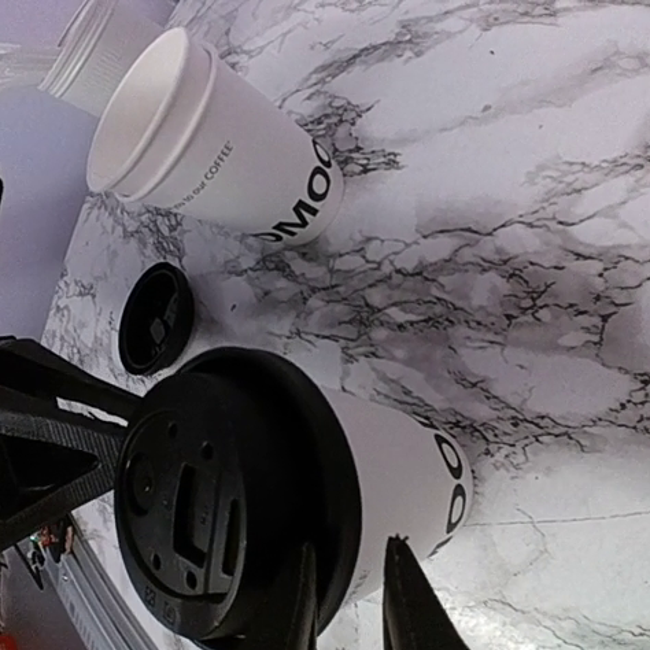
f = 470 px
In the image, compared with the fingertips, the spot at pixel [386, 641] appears lower.
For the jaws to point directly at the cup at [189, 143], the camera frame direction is up.
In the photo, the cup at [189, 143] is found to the left of the gripper.
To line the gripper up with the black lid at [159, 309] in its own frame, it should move 15.1 centimeters left and 6.1 centimeters down.
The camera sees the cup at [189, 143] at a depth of 18.1 centimeters.
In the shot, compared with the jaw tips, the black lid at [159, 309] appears higher.
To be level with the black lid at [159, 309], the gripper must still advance 27.5 centimeters.
